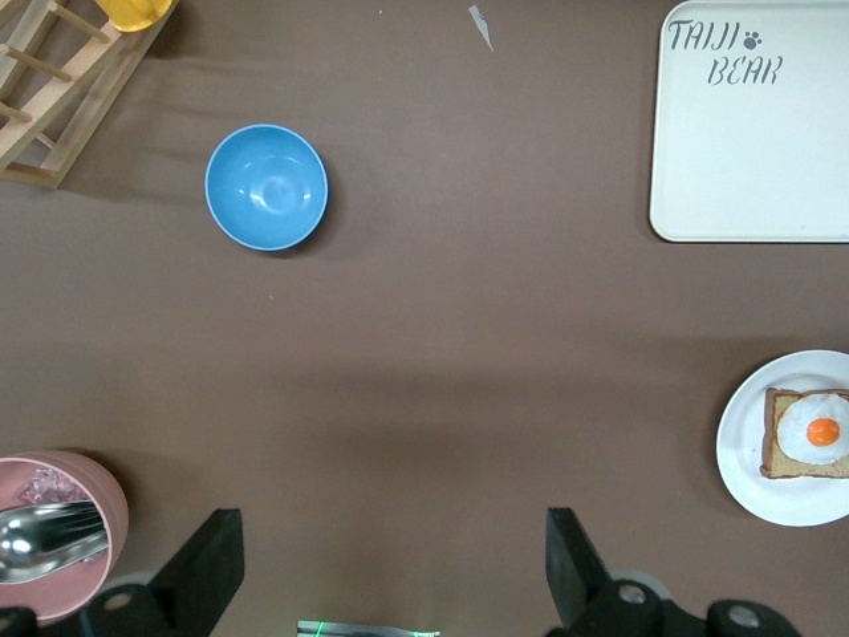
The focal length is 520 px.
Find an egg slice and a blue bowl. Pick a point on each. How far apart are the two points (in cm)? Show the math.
Egg slice: at (815, 424), depth ≈ 61.4 cm
Blue bowl: at (267, 178), depth ≈ 59.3 cm
Difference in the image plane ≈ 71.4 cm
Depth difference = 61.4 - 59.3 = 2.1 cm
Total distance = sqrt(difference in the image plane^2 + depth difference^2) = sqrt(71.4^2 + 2.1^2) = 71.4 cm
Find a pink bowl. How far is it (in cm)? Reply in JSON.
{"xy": [57, 593], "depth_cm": 61.9}
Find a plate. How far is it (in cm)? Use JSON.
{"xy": [803, 500], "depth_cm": 63.7}
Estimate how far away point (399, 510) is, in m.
0.667
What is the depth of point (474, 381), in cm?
64.1
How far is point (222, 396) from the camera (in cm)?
64.8
